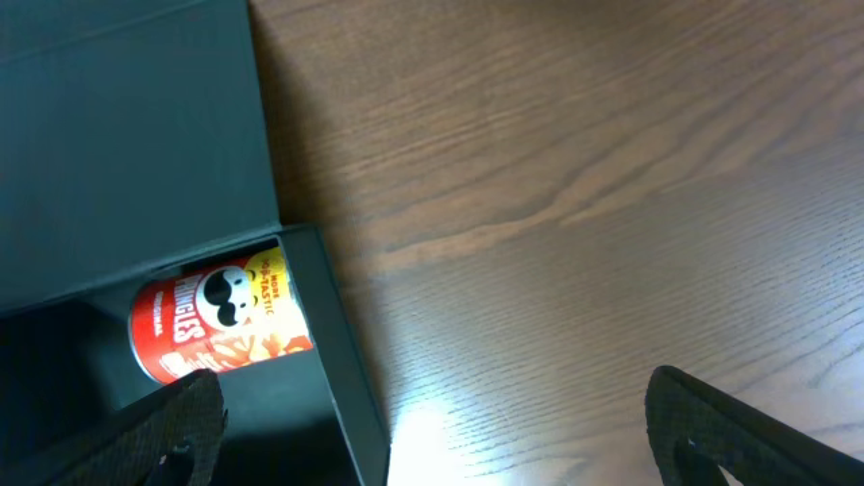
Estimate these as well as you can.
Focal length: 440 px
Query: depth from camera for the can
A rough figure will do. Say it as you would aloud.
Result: two hundred forty-seven millimetres
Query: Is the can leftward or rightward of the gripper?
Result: left
